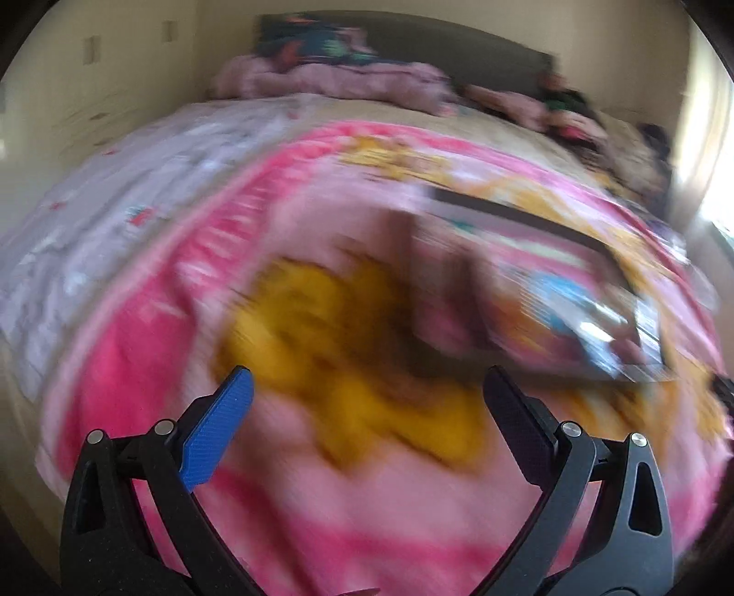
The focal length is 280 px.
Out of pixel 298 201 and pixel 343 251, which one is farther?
pixel 298 201

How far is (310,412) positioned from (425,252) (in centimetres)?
15.6

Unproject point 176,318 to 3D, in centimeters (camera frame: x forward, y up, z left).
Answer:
(19.6, -2.2, 15.7)

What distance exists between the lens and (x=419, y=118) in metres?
0.863

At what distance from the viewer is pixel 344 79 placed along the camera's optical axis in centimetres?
98.9

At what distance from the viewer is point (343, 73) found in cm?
98.2

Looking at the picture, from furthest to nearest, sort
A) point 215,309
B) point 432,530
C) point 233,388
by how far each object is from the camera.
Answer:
1. point 215,309
2. point 432,530
3. point 233,388

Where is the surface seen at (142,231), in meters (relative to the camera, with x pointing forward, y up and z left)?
(0.274, 0.079, 0.288)

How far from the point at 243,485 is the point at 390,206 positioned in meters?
0.317

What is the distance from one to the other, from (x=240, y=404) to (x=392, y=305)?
0.153 m

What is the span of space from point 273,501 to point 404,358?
130 mm

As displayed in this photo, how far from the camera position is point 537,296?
246 millimetres

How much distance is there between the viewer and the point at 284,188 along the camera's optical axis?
33.7 centimetres

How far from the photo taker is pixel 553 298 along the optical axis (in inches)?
9.85

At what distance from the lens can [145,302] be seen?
0.664 feet

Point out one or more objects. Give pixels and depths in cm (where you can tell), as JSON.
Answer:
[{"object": "pink blanket", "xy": [321, 505], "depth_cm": 12.1}, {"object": "pale lilac sheet", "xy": [113, 219]}]

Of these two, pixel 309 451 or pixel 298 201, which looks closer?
pixel 309 451

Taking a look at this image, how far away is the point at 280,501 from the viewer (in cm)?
11.9
